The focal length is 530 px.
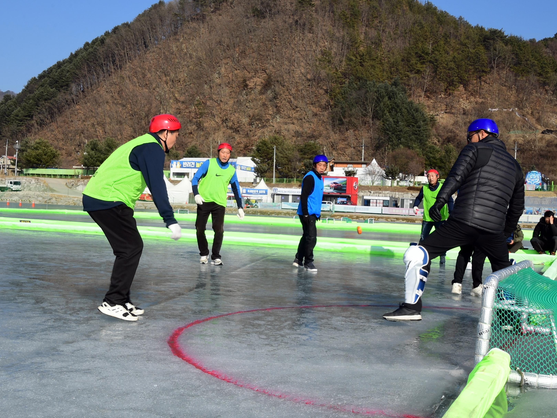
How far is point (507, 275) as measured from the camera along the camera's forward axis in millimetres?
3416

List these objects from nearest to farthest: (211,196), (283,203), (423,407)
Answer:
(423,407) → (211,196) → (283,203)

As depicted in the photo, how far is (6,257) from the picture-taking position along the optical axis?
325 inches

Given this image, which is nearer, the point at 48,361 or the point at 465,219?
the point at 48,361

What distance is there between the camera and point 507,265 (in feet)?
16.8

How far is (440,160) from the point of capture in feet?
253

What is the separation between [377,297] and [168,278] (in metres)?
2.71

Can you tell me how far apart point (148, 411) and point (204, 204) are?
6.31m

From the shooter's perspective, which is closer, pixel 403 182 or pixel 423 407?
pixel 423 407

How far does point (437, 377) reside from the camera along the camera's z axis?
125 inches

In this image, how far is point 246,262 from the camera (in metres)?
9.08

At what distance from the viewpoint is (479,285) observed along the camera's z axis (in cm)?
661

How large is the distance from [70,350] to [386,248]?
27.8 feet

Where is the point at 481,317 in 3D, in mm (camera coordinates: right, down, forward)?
(1174, 626, 3104)

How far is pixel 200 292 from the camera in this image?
6033 mm

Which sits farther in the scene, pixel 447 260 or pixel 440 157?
pixel 440 157

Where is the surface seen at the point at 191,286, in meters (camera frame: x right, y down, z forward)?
(-1.05, 0.93, 6.43)

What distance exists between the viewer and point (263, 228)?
65.3 ft

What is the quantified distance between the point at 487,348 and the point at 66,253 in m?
7.89

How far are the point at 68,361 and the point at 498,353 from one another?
2.48 meters

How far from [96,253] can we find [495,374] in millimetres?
8096

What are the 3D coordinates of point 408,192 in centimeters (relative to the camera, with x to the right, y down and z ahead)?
(1576, -206, 6519)

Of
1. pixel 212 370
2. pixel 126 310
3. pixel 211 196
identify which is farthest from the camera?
pixel 211 196
